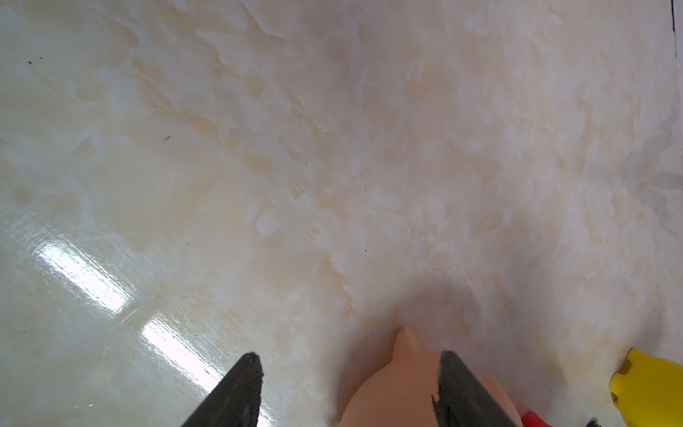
- What depth does the camera see pixel <500, 201> at (cm)?
- Pixel <500, 201> sits about 26.1 centimeters away.
- What distance is pixel <175, 343> from the camera at (cm)?
- Roughly 17.1 centimeters.
- Give me the depth of pixel <597, 362>. In cm, please.
- It's 39.6 centimeters away.
- Is pixel <458, 303> less than 10 centimeters out from the lens? True or false?
- False.
- How far is pixel <114, 221> from me, looking through this camera (cm)?
- It's about 14.8 centimeters away.
- is pixel <166, 68> further away than 30 centimeters from cam
True or false?
- False.
- Less than 20 centimeters from the camera: is that where pixel <616, 303> is? True or false?
- False.
